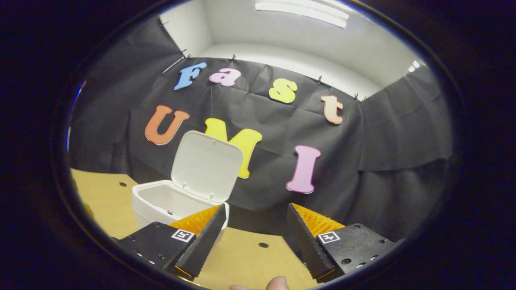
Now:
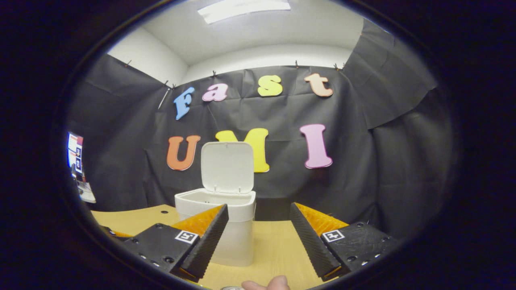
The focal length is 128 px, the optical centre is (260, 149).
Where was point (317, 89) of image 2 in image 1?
[328, 112]
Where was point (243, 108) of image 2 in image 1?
[246, 103]
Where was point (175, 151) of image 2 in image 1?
[158, 122]
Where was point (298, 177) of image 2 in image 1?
[275, 195]
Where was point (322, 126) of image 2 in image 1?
[318, 153]
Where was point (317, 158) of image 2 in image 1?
[300, 183]
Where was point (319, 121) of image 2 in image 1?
[317, 146]
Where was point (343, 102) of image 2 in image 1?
[347, 136]
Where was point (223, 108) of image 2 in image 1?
[225, 94]
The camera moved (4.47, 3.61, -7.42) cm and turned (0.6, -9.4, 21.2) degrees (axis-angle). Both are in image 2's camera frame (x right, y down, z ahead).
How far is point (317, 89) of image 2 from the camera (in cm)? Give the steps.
Same point in image 1: (328, 112)
Lens distortion: too large to triangulate
Estimated depth ~ 76.0 cm
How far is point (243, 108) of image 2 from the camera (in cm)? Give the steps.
Same point in image 1: (246, 103)
Lens distortion: too large to triangulate
Estimated depth ~ 84.5 cm
